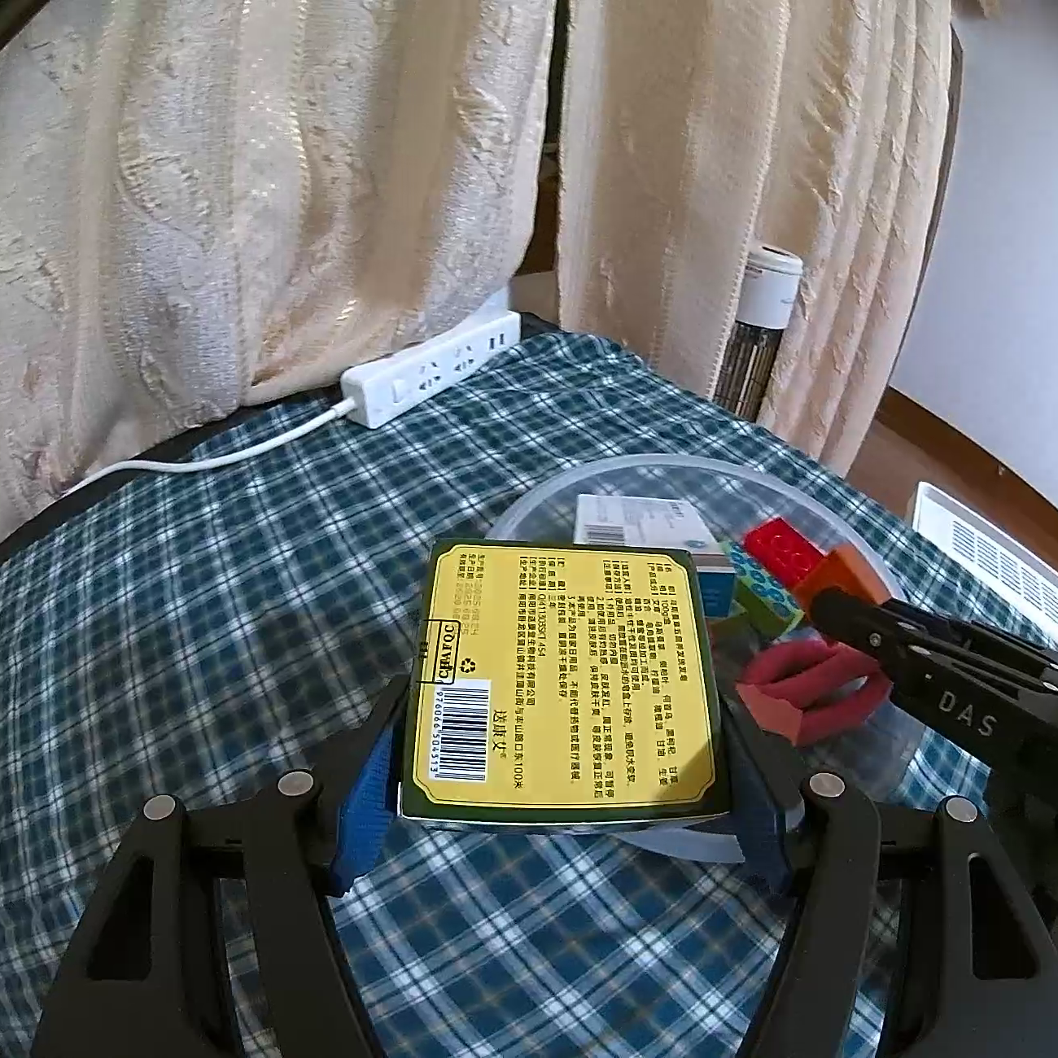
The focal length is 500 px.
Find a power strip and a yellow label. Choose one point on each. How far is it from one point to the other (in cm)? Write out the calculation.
Power strip: pixel (396, 383), depth ≈ 35.6 cm
Yellow label: pixel (564, 684), depth ≈ 9.9 cm
Gap in the image plane ≈ 20.0 cm
Depth gap = 35.6 − 9.9 = 25.7 cm
Distance = √(gap in the image plane² + depth gap²) = √(20.0² + 25.7²) = 32.6 cm
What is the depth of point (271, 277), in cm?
29.4
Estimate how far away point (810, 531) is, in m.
0.28
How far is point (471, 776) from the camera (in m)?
0.09
